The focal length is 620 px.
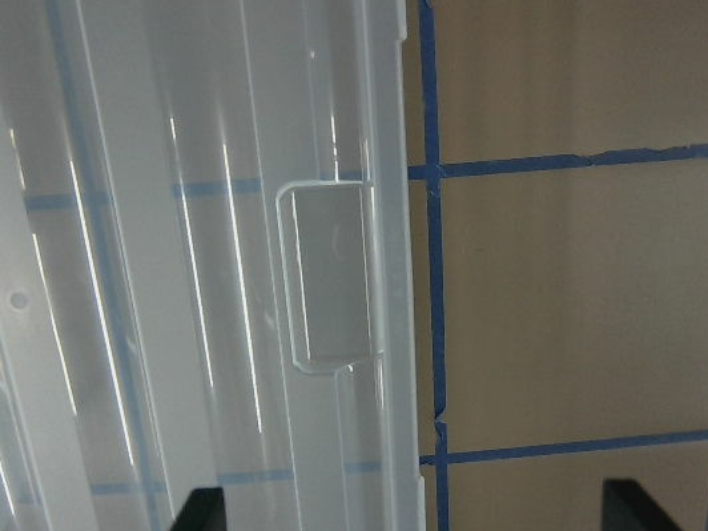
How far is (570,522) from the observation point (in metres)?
0.53

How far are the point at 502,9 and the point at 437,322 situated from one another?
226 mm

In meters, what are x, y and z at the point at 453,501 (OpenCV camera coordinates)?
(0.084, 0.201, 0.523)

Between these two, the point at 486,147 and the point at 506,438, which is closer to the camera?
the point at 486,147

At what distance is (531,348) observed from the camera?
1.588 ft

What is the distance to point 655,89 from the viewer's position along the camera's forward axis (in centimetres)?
43.0

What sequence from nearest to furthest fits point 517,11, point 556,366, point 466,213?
point 517,11, point 466,213, point 556,366

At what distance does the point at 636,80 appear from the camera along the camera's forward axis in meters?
0.43

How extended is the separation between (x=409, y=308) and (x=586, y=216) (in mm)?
252

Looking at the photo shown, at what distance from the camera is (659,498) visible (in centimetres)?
53.0

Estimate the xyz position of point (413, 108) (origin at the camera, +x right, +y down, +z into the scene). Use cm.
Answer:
(4.1, -10.9, 42.9)

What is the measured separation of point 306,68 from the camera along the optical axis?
0.42 metres

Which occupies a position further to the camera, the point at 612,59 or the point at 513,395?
the point at 513,395

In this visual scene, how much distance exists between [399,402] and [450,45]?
0.26 meters

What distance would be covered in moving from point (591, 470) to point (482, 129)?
303 millimetres

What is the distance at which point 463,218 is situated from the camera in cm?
45.2

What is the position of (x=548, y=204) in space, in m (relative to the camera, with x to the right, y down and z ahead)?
(0.143, -0.045, 0.451)

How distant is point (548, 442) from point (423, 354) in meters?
0.14

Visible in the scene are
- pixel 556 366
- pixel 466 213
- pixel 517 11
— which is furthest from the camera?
pixel 556 366

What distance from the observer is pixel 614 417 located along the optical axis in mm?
505

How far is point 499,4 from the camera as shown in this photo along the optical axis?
411 mm

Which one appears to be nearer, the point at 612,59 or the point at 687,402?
the point at 612,59

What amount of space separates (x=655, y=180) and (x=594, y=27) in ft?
0.39
